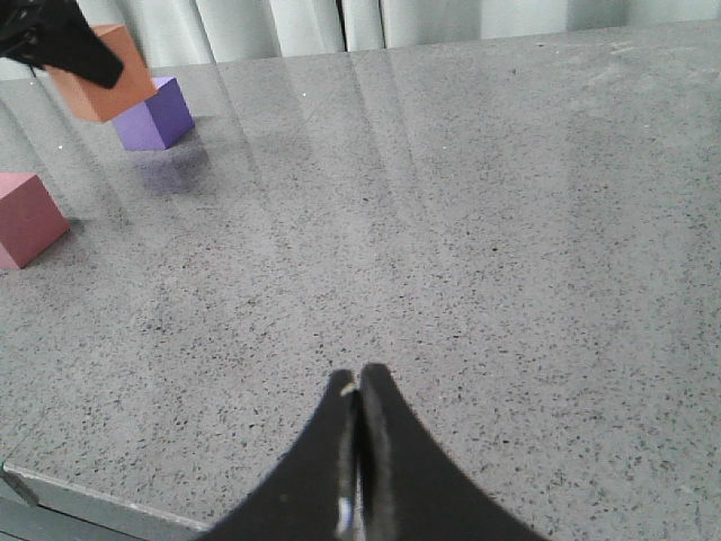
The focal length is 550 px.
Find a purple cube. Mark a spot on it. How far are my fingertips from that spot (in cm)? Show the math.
Where the fingertips would meet: at (368, 408), depth ≈ 11.7 cm
Purple cube: at (159, 121), depth ≈ 61.7 cm
Ahead = object depth − fingertip depth = 61.7 − 11.7 = 50.0 cm
Right of the fingertips ≈ -22.9 cm
Down from the fingertips ≈ -18.5 cm
Straight-line distance = √(ahead² + right² + down²) = √(50.0² + (-22.9)² + (-18.5)²) = 58.0 cm
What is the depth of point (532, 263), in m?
0.34
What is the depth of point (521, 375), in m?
0.28
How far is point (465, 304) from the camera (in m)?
0.33
